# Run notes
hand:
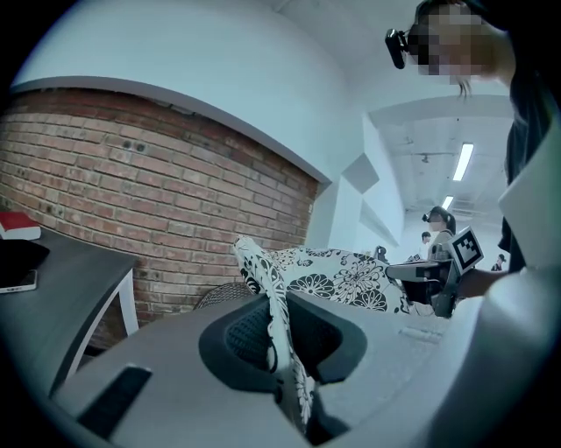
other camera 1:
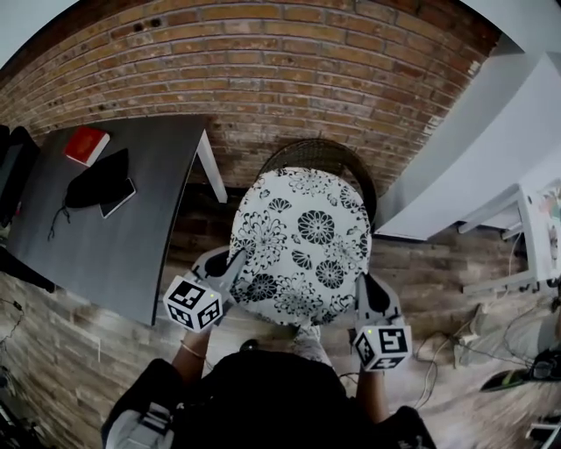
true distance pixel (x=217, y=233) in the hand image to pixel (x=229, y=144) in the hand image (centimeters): 31.8
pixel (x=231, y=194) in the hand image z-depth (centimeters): 44.3
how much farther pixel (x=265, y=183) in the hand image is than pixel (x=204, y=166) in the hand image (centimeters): 12.1
